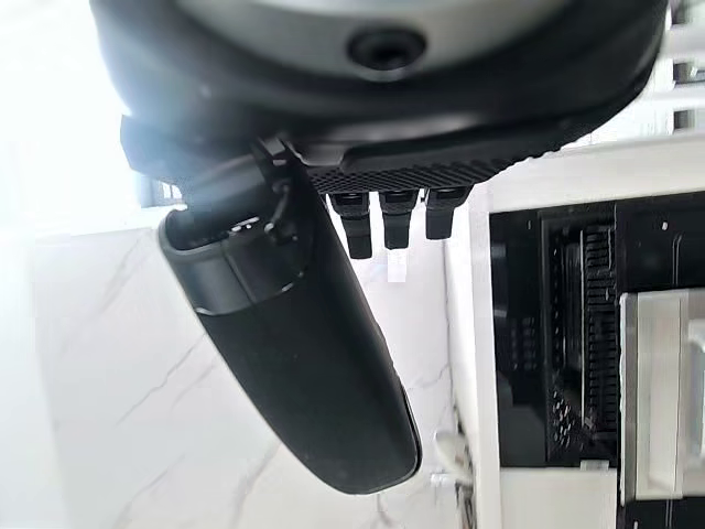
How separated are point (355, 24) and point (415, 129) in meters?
0.019

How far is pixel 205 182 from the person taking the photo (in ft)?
0.194

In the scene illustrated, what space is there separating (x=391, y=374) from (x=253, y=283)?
4.6 centimetres

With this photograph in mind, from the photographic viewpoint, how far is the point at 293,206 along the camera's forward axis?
62 millimetres

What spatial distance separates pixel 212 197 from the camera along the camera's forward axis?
6.0cm

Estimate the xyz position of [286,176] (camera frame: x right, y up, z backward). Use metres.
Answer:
(-0.012, 0.018, -0.060)

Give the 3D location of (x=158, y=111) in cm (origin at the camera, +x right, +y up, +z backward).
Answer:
(-3.1, 2.6, -5.3)

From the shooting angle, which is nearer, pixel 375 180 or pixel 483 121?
pixel 483 121

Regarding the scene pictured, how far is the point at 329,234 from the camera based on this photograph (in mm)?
71

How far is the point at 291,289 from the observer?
65 millimetres

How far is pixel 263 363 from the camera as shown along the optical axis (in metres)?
0.071

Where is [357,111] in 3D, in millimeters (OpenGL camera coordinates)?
(1, 27, -56)

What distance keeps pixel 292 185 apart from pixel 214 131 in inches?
0.60

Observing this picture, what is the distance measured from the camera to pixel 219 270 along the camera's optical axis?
0.061 metres

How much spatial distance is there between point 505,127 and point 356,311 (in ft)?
0.152

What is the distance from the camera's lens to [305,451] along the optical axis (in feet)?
0.283

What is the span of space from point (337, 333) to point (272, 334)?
14 mm

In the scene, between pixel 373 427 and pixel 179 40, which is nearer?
pixel 179 40

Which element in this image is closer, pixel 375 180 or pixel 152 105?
pixel 152 105

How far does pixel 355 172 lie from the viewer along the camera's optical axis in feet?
0.237
